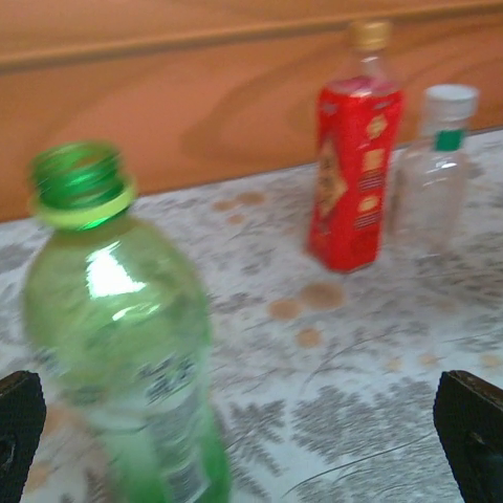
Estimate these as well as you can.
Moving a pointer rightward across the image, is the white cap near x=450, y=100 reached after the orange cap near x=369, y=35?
yes
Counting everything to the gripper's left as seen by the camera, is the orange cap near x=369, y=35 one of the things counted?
no
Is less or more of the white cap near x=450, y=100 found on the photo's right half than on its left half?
more
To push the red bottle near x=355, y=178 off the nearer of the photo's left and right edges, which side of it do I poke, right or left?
left
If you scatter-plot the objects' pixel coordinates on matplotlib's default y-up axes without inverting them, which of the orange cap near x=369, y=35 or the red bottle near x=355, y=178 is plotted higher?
the red bottle
